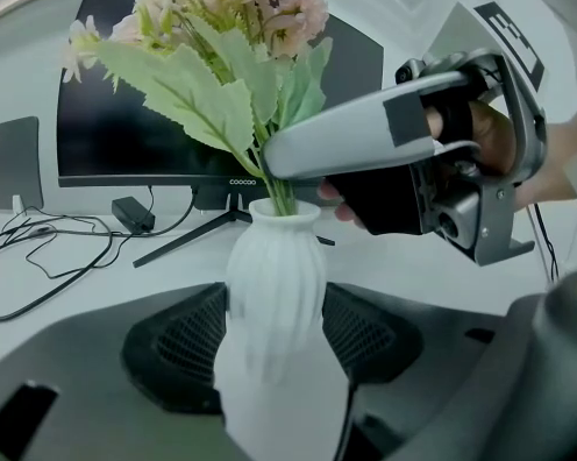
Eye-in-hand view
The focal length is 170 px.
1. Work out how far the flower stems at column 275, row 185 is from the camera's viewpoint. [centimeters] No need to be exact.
It's roughly 9 centimeters from the lens.
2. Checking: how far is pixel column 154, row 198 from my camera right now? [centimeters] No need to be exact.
Somewhere near 36 centimeters.
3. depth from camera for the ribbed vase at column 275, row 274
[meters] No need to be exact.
Somewhere near 0.08 meters.
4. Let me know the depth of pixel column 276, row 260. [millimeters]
I'd say 81 millimeters.
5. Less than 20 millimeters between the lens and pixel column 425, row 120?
no
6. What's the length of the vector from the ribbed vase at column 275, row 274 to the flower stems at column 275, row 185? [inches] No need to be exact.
I'd say 2 inches.
